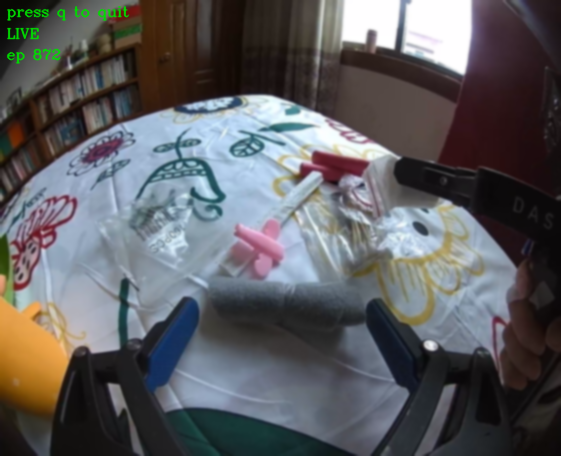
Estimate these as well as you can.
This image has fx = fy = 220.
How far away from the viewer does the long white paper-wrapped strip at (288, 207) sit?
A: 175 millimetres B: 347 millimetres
A
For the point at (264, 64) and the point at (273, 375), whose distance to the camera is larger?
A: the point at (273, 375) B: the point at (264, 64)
B
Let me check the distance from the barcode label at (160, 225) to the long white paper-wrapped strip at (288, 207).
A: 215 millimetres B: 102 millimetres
B
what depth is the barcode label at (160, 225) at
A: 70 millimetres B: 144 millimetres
B
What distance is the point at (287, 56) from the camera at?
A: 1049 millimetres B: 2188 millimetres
A
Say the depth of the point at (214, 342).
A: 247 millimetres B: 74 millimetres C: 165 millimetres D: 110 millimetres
D
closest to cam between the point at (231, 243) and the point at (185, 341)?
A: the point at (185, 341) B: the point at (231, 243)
A
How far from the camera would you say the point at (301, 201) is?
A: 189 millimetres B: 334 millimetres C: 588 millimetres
A
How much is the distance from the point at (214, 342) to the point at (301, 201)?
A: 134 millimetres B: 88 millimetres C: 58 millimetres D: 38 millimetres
A
